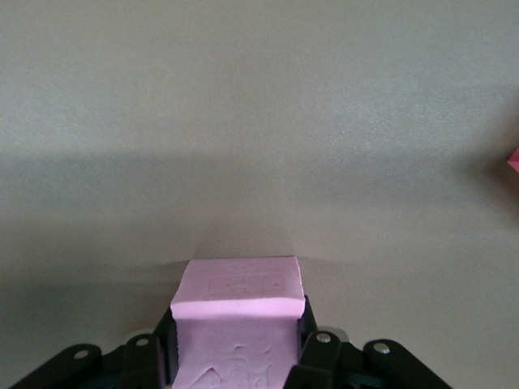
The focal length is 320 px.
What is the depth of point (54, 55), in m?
0.166
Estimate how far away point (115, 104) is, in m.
0.171
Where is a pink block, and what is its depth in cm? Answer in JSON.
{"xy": [237, 308], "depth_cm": 12.9}
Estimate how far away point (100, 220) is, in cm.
17.8
